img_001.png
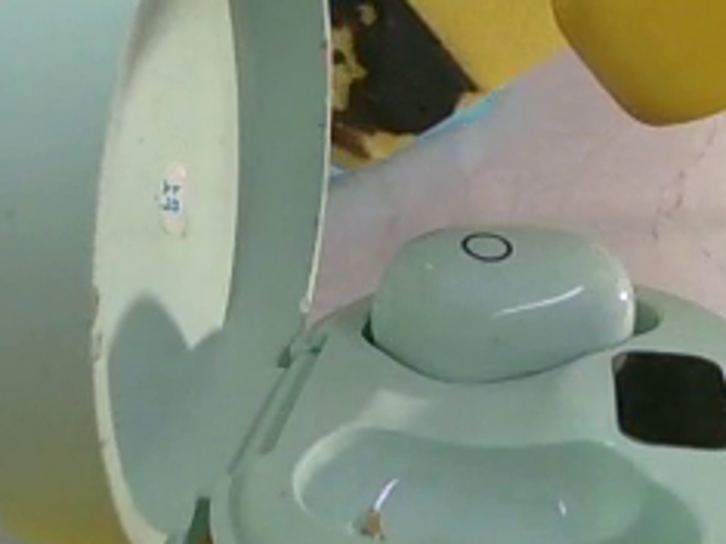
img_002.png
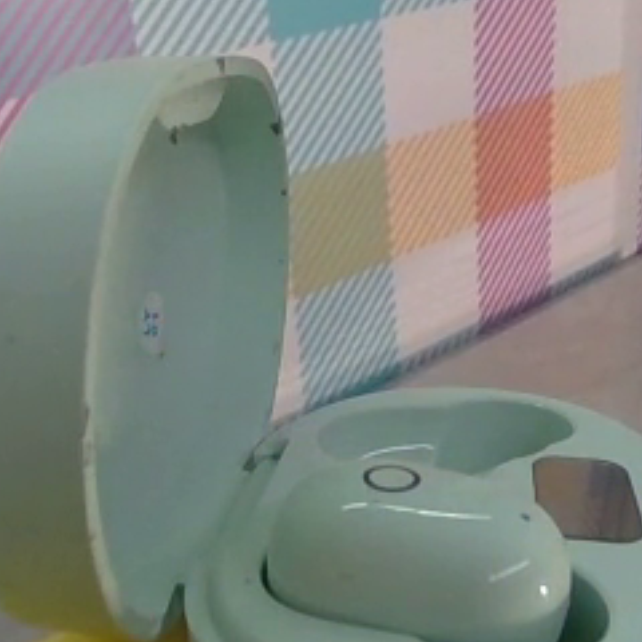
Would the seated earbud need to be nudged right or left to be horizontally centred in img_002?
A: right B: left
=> B
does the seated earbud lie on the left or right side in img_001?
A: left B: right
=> B
